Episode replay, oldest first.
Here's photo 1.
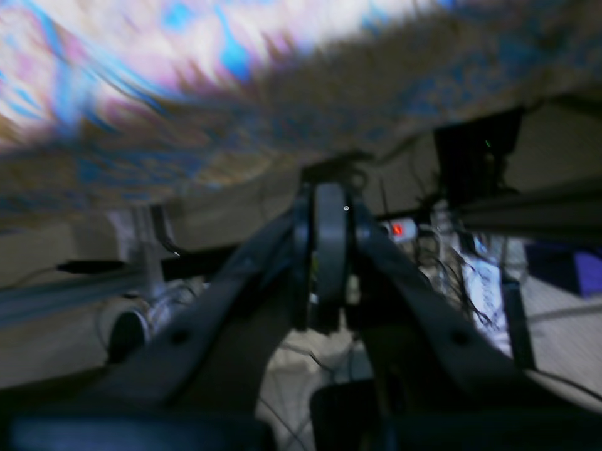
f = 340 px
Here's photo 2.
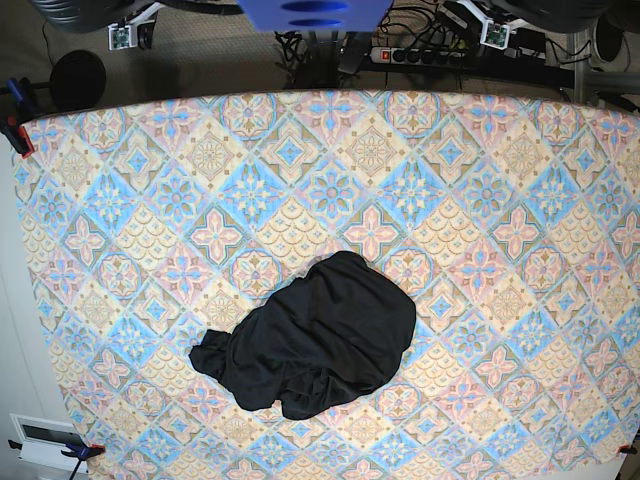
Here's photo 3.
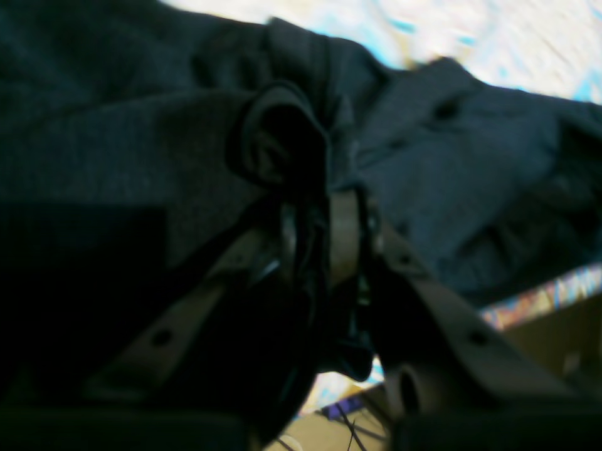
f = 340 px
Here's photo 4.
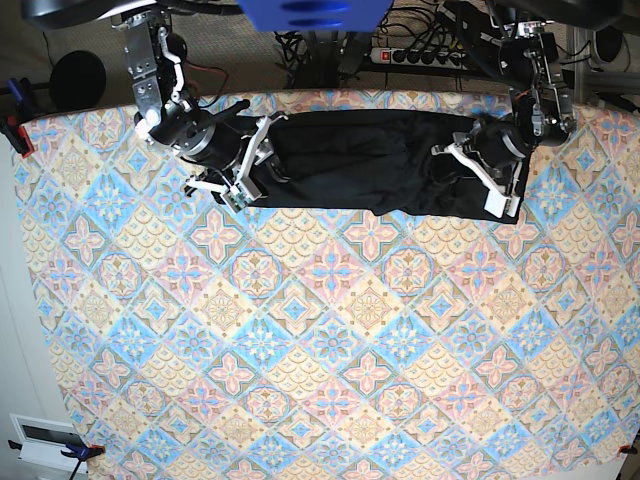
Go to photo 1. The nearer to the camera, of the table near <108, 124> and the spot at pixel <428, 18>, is the spot at pixel <428, 18>.
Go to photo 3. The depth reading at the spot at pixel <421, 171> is 7.0 inches.
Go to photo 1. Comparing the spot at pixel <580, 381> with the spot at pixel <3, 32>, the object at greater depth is the spot at pixel <580, 381>.
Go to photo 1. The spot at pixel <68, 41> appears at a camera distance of 6.8 inches.
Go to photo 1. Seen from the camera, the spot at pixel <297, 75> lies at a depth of 6.6 inches.
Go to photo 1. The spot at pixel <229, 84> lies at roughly 6.6 inches from the camera.
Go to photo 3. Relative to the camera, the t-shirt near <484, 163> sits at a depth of 7.7 inches.
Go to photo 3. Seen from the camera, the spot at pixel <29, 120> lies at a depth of 4.5 inches.
